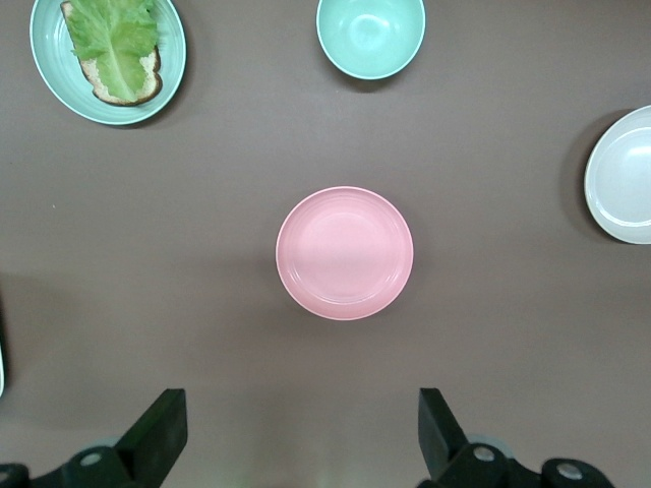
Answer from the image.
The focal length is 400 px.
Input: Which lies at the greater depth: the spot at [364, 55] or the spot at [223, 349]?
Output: It's the spot at [223, 349].
